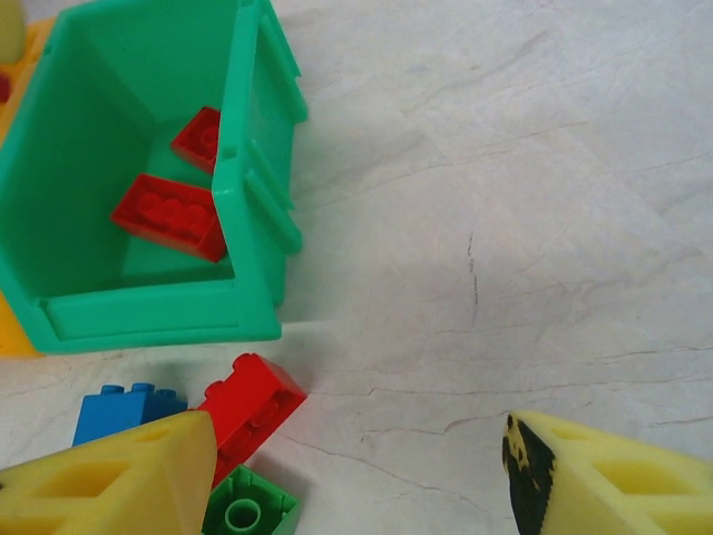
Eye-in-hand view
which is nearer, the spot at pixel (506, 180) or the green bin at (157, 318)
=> green bin at (157, 318)
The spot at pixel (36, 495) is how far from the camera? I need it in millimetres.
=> 61
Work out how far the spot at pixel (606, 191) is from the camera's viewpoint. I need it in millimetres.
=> 202
